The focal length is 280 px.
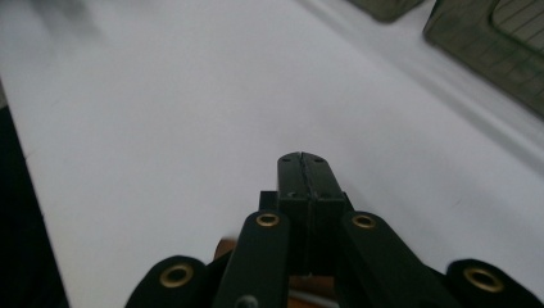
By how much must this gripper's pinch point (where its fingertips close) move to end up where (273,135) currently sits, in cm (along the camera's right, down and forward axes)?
(-0.7, -1.8, 6.2)

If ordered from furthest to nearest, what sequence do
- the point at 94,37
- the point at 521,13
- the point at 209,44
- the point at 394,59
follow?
the point at 94,37
the point at 209,44
the point at 394,59
the point at 521,13

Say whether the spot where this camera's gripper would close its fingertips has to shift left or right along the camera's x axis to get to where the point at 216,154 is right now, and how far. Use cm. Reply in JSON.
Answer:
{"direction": "left", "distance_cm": 4.3}

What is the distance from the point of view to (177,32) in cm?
23.2

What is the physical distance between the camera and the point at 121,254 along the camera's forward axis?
15.1cm

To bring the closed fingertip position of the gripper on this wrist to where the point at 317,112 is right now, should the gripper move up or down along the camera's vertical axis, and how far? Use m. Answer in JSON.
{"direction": "up", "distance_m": 0.033}

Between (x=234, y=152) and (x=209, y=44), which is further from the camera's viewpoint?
(x=209, y=44)

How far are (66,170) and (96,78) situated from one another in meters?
0.079

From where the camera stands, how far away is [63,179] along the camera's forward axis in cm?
17.9

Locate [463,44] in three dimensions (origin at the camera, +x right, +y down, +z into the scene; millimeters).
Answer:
(121, -69, 175)

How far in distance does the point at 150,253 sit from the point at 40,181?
0.319 feet

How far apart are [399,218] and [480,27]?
12.2 centimetres

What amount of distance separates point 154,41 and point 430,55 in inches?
8.32

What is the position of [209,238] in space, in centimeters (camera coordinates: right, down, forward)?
(-3.3, 4.5, 15.0)

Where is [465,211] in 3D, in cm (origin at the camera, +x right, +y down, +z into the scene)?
(9.8, 2.9, 14.0)

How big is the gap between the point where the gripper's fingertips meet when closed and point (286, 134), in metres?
0.065

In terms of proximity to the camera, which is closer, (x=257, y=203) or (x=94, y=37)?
(x=257, y=203)

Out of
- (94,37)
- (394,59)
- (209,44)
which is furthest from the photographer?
(94,37)

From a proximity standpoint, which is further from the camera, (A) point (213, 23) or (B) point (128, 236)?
(A) point (213, 23)

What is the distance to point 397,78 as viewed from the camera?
0.184m

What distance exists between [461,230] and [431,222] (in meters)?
0.013

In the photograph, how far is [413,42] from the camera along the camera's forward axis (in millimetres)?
196

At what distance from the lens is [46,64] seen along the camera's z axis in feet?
0.769

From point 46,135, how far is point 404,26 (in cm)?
27.2

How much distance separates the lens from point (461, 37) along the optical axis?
17.4 cm

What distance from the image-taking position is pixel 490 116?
0.536 ft

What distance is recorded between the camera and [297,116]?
7.05 inches
